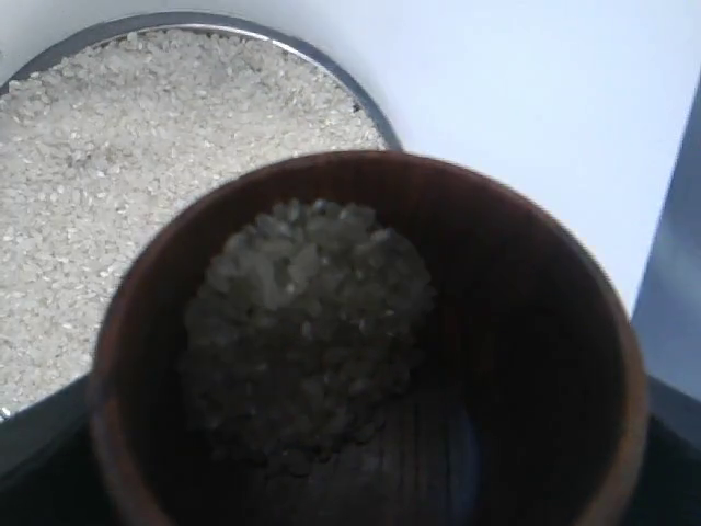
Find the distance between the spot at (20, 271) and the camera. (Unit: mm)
234 millimeters
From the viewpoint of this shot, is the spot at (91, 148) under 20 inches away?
Yep
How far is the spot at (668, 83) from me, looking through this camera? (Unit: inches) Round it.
17 inches
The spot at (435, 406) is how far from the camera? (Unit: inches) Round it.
5 inches
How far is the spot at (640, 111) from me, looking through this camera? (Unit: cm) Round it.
41 centimeters
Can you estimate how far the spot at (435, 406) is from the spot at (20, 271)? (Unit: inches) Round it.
8 inches
